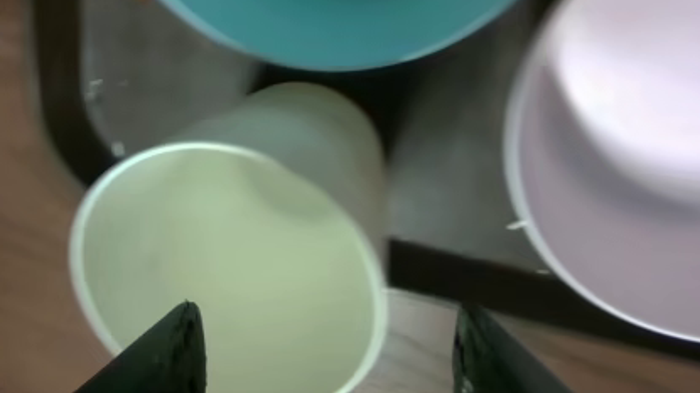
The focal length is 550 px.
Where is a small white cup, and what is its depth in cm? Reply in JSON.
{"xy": [231, 221], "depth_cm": 17.3}
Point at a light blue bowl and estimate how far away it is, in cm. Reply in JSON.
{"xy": [311, 16], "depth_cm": 15.7}
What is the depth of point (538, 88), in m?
0.17
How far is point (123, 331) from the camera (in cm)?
14.3
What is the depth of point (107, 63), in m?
0.20
